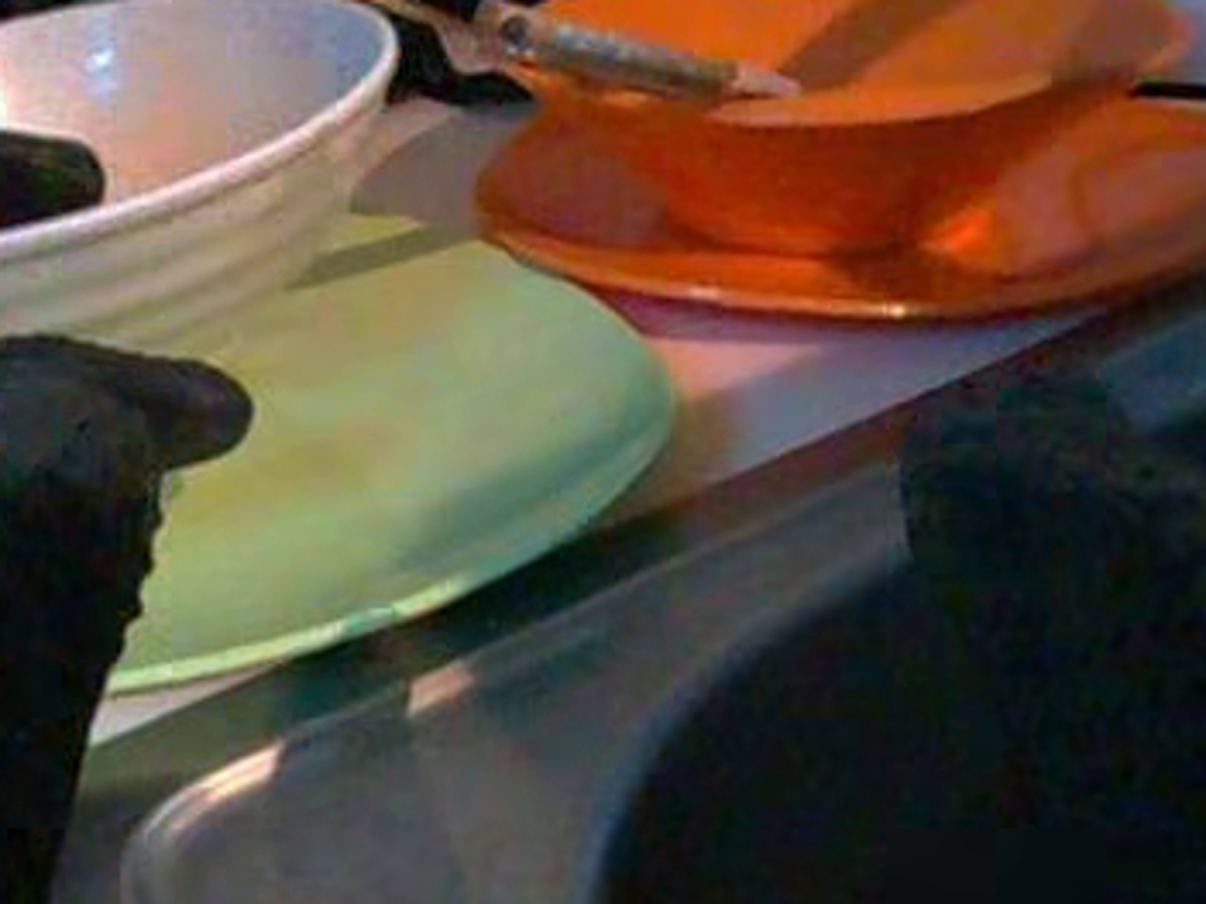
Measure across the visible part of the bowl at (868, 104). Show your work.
Actual size ≈ 13.4 cm
Opposite edges: (544, 104), (1097, 104)
Size in the image = 1097 - 544 = 553 px
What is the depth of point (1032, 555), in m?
0.085
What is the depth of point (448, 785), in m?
0.217
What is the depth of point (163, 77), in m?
0.367
